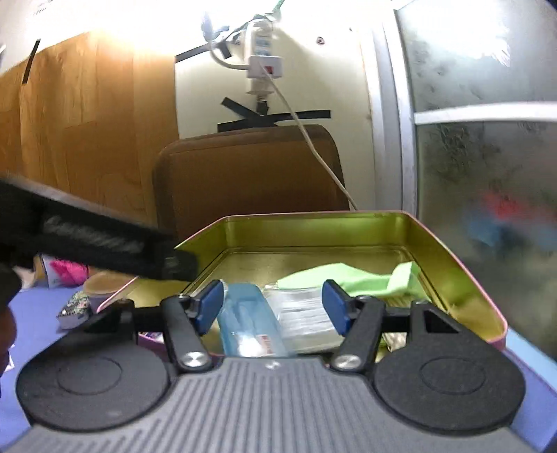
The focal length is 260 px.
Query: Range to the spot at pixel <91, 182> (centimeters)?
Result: 43.8 cm
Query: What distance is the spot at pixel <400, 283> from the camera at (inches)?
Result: 8.5 in
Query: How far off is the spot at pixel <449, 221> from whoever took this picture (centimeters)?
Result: 39.9 cm
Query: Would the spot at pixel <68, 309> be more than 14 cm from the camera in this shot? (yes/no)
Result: yes
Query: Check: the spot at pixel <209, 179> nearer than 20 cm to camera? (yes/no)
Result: no
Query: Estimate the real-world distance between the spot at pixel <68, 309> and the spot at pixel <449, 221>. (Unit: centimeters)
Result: 61.7 cm
